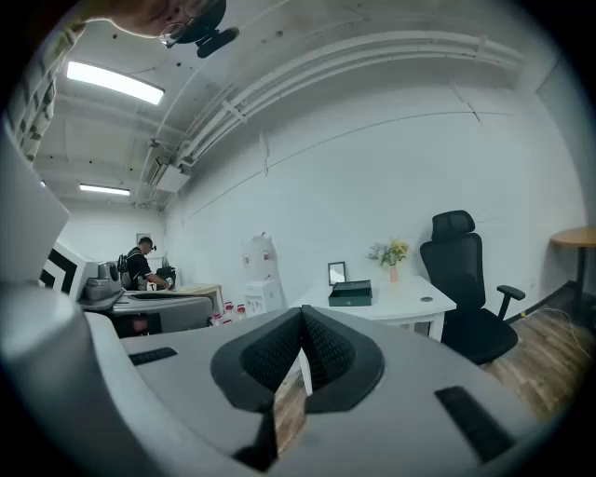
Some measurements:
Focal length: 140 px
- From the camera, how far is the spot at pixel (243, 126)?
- About 187.4 centimeters
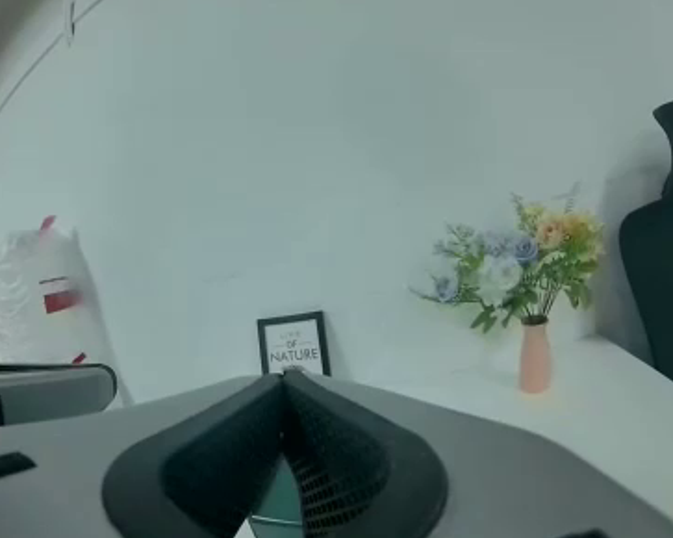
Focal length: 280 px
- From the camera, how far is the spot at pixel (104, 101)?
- About 57.2 centimeters
